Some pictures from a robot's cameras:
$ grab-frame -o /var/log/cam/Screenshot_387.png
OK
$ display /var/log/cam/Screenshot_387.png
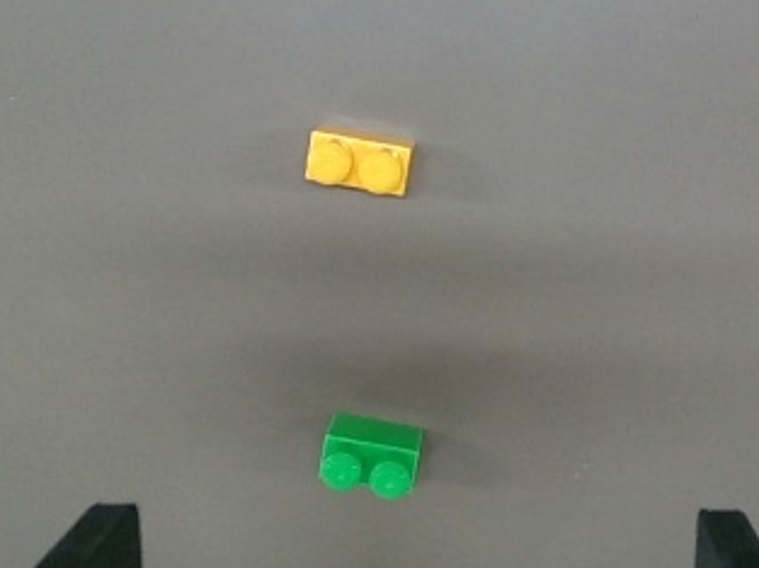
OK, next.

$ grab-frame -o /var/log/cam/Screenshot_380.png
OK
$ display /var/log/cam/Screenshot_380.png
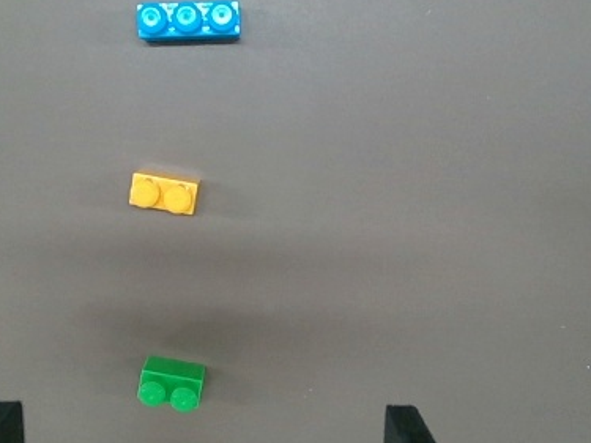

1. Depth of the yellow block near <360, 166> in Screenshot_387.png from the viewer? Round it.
Approximately 58 cm.
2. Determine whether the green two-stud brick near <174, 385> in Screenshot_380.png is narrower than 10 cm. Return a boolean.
True
